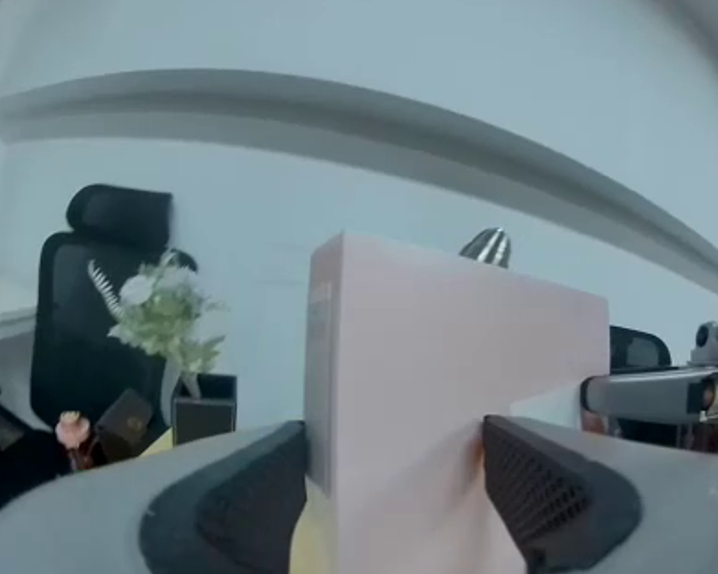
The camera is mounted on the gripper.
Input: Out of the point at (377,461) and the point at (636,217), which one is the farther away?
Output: the point at (636,217)
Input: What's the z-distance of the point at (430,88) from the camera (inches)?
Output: 23.3 in
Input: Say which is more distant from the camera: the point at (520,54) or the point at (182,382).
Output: the point at (520,54)
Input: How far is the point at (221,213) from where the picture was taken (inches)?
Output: 29.7 in
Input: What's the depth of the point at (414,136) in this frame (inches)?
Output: 29.3 in
